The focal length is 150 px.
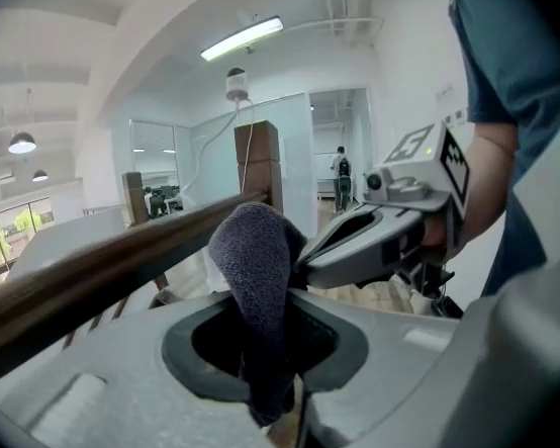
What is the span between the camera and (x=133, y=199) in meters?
1.04

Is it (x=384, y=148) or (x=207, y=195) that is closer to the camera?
(x=384, y=148)

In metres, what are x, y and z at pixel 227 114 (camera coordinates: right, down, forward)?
(-0.923, -1.991, 2.300)

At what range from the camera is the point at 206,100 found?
88.78 inches

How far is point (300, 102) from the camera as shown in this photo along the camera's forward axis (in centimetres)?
202.8

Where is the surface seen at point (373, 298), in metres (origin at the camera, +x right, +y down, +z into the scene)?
(0.843, 0.675, 1.210)

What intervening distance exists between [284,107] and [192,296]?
2911 millimetres

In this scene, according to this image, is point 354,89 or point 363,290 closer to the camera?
point 363,290

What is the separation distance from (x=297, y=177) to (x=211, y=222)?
2.33 m

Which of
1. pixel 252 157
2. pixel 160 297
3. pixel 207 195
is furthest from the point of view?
pixel 207 195

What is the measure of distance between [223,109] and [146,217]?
92.07 inches

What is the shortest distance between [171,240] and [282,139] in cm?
253.6

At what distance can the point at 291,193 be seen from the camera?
2575mm

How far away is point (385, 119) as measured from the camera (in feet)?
5.70

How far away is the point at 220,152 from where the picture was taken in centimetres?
245.4

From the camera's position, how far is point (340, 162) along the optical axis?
12.000 feet

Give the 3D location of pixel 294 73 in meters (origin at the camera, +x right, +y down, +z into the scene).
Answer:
(0.286, -2.401, 1.817)

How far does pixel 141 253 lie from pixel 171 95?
3761mm

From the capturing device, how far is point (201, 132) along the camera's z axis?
2.56 meters

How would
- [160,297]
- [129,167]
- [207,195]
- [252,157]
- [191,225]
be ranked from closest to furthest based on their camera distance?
[191,225]
[252,157]
[160,297]
[129,167]
[207,195]

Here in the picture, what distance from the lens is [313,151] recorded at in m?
2.26

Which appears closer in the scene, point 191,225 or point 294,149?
point 191,225

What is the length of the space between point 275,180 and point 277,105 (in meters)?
2.32
